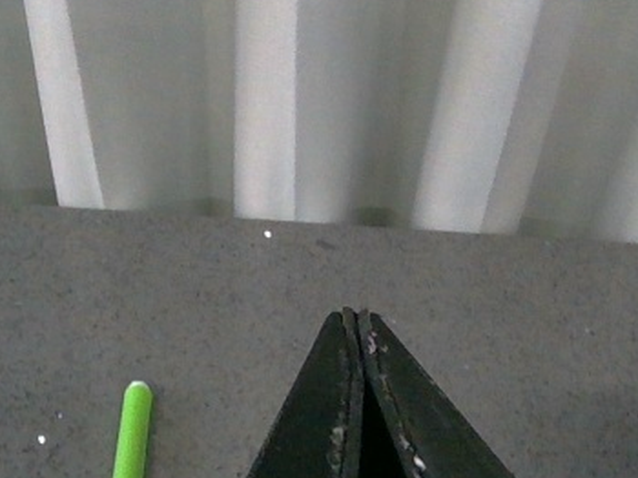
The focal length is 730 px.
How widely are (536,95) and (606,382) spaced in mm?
195

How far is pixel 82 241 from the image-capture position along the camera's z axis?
0.547 metres

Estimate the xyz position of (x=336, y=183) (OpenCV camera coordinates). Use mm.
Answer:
(13, -44, 574)

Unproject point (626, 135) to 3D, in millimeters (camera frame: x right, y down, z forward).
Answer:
(239, -81, 576)

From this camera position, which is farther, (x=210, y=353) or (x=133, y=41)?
(x=133, y=41)

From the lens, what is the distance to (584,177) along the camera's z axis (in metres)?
0.609

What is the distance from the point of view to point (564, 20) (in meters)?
0.476

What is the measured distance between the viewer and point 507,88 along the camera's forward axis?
496 millimetres

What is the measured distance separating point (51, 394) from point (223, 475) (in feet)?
0.385

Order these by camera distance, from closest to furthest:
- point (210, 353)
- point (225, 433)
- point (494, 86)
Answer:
point (225, 433) < point (210, 353) < point (494, 86)

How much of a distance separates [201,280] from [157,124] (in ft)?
0.429

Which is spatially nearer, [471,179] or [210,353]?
[210,353]

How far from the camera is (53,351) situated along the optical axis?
45.8 centimetres

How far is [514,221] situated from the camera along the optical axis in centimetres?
59.8

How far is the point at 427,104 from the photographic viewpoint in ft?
1.789

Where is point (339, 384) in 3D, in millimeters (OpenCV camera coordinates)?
(2, 16, 82)

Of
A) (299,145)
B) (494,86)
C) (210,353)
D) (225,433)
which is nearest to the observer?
(225,433)

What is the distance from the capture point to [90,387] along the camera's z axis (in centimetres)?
43.6

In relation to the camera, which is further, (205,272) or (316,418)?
(205,272)

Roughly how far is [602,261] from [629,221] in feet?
0.183

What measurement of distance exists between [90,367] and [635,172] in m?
0.432

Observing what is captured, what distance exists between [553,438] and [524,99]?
0.223 m

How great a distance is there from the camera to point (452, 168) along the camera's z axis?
1.817 feet
